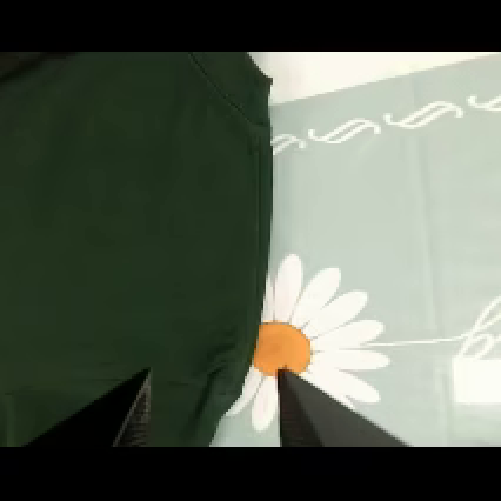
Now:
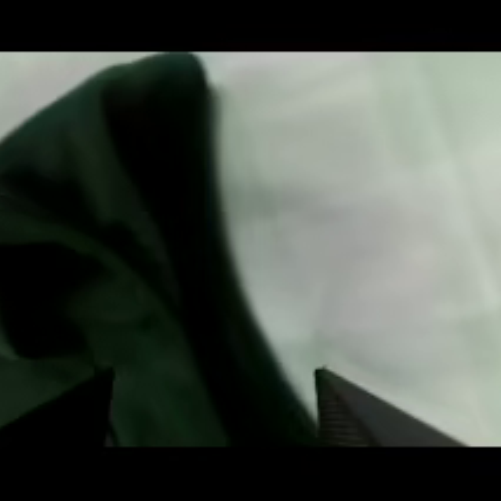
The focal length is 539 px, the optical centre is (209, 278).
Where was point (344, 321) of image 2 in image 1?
out of view
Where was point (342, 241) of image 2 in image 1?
out of view
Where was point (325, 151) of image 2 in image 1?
out of view
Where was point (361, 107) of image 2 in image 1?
out of view
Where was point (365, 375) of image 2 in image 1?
out of view
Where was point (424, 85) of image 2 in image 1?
out of view
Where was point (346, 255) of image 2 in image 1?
out of view
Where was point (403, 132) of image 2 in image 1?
out of view
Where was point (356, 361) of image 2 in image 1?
out of view
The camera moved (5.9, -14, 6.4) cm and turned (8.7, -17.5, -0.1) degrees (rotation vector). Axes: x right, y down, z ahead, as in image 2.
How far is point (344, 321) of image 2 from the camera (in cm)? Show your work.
Match in image 1: out of view, so can't triangulate
Depth by eye ≈ 17.8 cm
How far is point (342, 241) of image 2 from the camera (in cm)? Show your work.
Match in image 1: out of view, so can't triangulate
Depth by eye ≈ 17.1 cm
